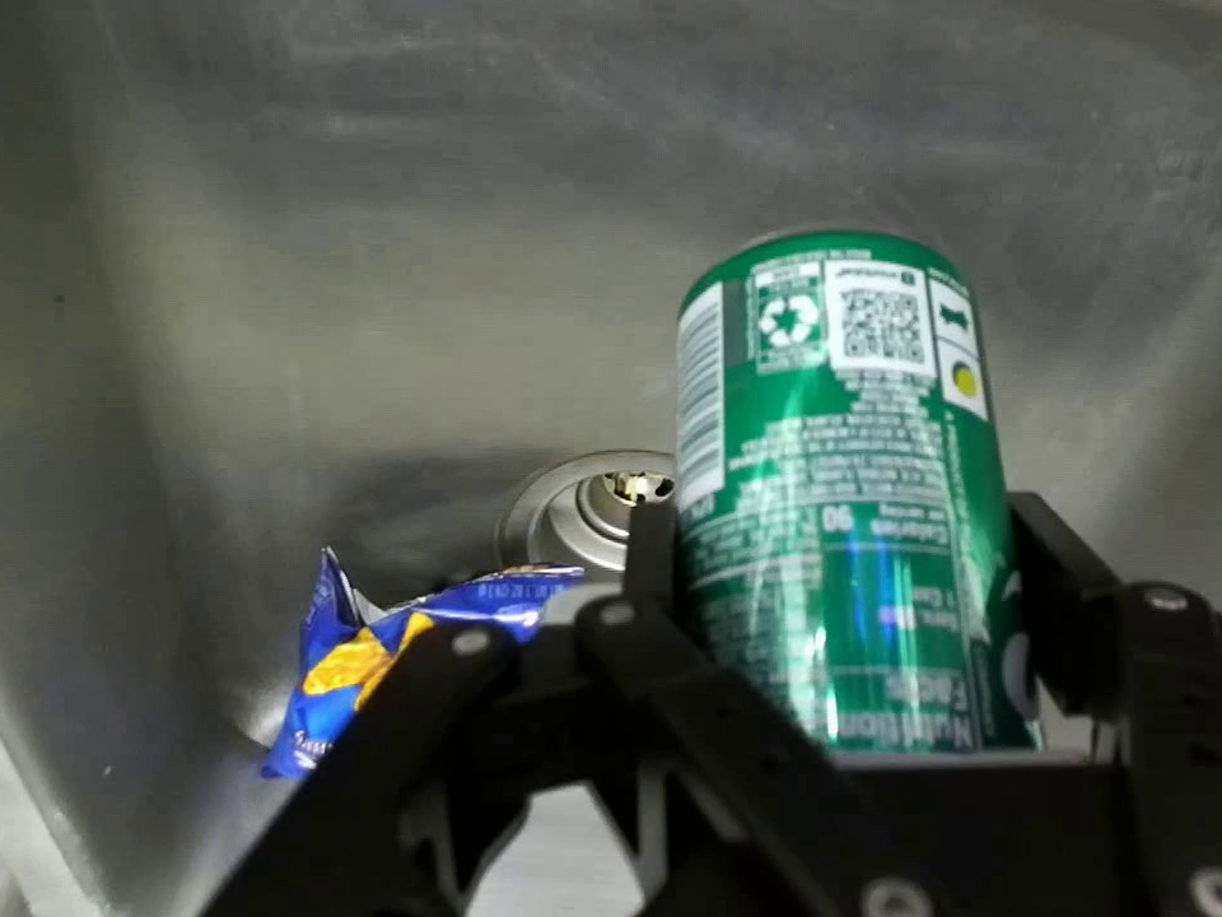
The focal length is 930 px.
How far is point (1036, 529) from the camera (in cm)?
14.7
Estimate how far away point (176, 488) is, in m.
0.335
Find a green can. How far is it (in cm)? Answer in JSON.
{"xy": [840, 484], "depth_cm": 13.8}
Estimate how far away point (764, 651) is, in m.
0.130
